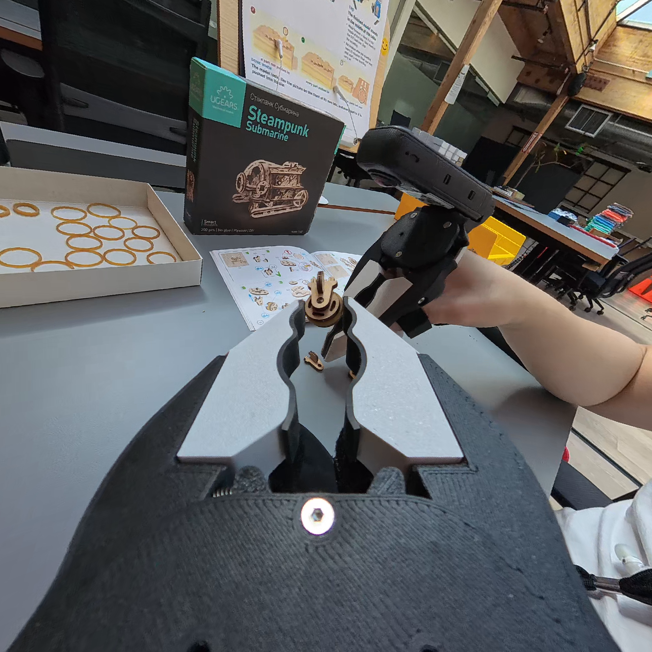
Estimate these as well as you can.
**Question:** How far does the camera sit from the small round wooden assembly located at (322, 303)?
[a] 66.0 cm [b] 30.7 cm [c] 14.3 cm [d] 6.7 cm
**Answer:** c

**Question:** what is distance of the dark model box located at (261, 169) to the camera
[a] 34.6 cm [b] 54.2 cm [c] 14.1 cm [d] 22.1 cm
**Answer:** a

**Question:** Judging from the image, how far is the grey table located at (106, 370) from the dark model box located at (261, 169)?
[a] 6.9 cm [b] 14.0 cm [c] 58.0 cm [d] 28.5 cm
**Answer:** d

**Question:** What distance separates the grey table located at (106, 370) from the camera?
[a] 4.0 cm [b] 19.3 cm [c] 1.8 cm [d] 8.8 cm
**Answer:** b

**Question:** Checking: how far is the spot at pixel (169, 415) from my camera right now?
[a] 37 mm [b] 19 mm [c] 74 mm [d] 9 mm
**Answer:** c

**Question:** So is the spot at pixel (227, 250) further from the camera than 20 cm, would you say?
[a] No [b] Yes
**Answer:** b

